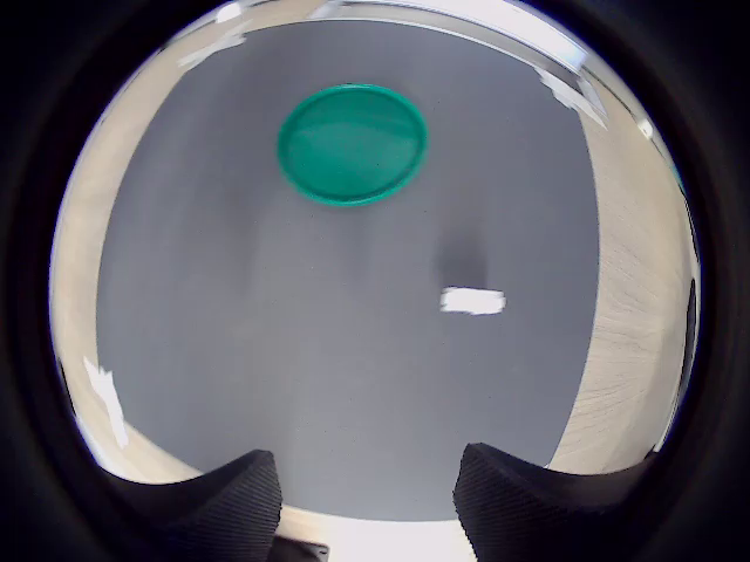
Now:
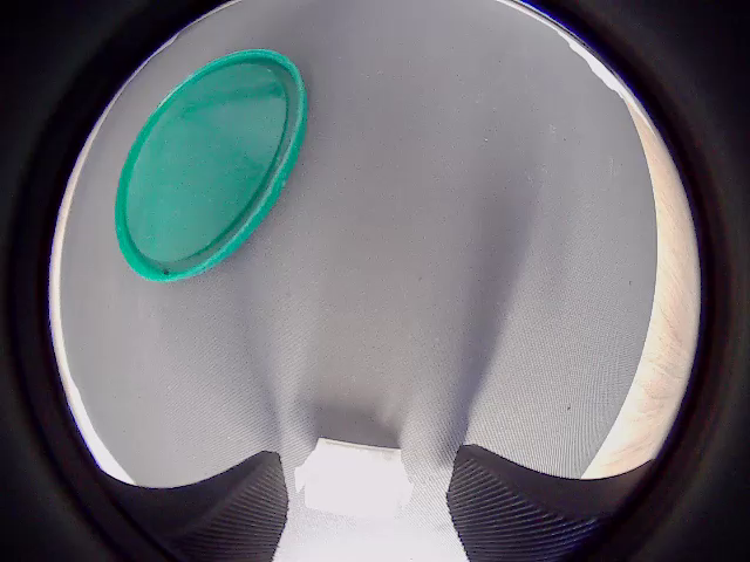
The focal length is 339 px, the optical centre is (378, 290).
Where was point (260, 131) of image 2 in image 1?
[393, 141]
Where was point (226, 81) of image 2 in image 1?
[356, 106]
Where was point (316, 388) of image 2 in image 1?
[437, 259]
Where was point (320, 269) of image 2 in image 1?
[434, 203]
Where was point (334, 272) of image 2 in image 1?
[441, 204]
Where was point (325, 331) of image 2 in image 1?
[440, 230]
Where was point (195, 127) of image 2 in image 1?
[343, 129]
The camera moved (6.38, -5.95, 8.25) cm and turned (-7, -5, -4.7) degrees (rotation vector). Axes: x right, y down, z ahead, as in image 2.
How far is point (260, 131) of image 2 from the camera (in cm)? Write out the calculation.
Same point in image 1: (393, 141)
Lens distortion: too large to triangulate
Estimated depth ≈ 7.6 cm
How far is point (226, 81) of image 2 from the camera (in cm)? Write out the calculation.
Same point in image 1: (356, 106)
Lens distortion: too large to triangulate
Estimated depth ≈ 7.4 cm
